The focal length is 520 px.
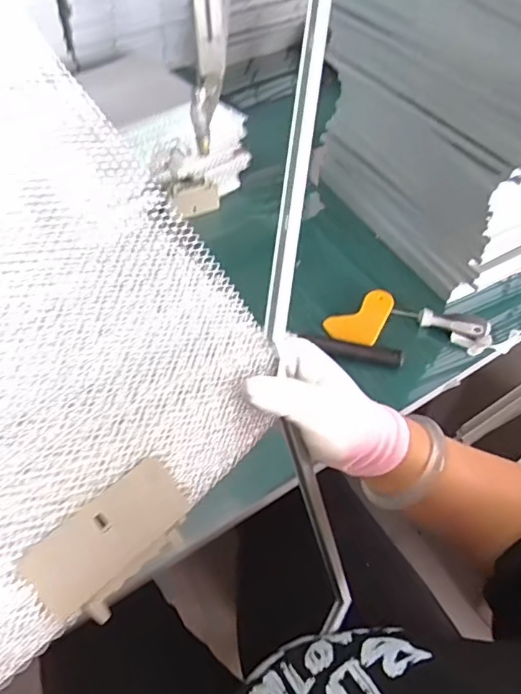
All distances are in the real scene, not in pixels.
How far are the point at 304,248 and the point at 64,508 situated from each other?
0.770 metres

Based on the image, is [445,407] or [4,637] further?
[445,407]

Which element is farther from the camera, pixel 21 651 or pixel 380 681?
pixel 380 681

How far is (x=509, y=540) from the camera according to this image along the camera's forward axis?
394mm

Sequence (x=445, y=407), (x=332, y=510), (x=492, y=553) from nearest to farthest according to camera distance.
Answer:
(x=492, y=553)
(x=332, y=510)
(x=445, y=407)

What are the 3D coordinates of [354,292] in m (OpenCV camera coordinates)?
(0.167, -0.096, 0.930)

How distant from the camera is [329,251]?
0.940 meters

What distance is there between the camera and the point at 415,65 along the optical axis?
0.587 metres

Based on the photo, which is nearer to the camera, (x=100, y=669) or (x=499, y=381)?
(x=100, y=669)

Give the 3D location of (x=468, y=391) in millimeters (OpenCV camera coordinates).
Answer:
(517, 110, 1311)

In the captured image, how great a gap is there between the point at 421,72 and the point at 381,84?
82 millimetres

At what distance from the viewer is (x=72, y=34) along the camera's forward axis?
97.8 centimetres

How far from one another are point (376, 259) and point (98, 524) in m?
0.702

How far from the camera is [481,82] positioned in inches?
20.42

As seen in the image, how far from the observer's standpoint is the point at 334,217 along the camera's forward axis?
90.8 cm

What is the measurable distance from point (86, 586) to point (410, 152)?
0.616 m

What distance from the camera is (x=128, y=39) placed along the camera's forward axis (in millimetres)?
1043

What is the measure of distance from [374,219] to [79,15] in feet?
2.210

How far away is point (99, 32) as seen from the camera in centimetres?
100.6

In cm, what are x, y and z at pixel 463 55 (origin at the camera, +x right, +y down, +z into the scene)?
(20.4, -29.4, 52.9)

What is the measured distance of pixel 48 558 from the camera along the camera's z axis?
0.262 m

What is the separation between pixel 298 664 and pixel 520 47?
535 millimetres

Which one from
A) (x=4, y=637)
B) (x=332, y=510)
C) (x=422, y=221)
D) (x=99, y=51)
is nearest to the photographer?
(x=4, y=637)
